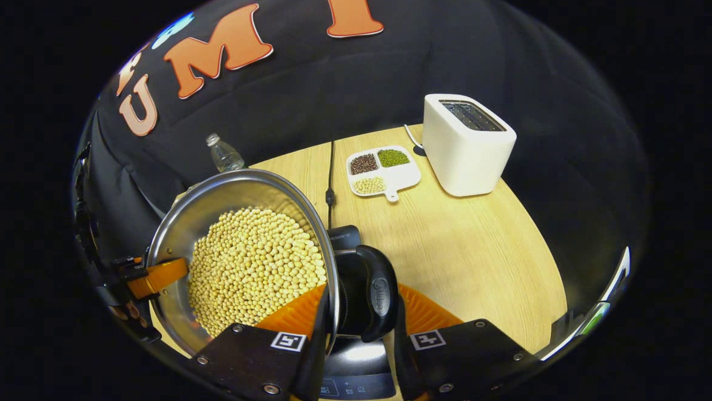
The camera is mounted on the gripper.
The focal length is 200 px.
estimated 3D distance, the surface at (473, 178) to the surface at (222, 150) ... 50.3 centimeters
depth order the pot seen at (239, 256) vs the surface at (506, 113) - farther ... the surface at (506, 113)
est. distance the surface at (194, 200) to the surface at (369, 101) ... 51.9 centimeters
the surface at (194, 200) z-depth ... 18.9 centimeters
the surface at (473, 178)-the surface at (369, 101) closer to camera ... the surface at (473, 178)
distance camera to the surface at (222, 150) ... 34.1 centimeters
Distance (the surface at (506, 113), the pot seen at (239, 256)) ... 95.3 centimeters
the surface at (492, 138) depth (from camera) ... 22.2 centimeters
